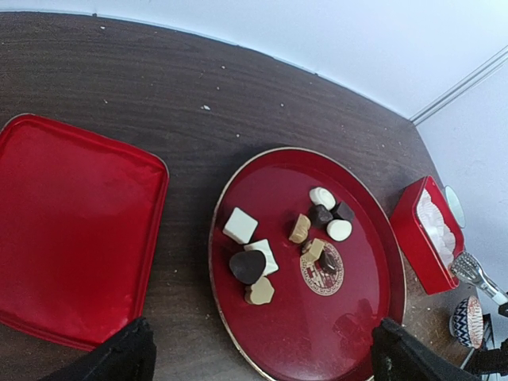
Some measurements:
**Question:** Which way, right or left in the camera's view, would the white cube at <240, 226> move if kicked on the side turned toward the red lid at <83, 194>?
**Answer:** right

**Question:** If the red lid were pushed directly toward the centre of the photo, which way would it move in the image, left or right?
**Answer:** right

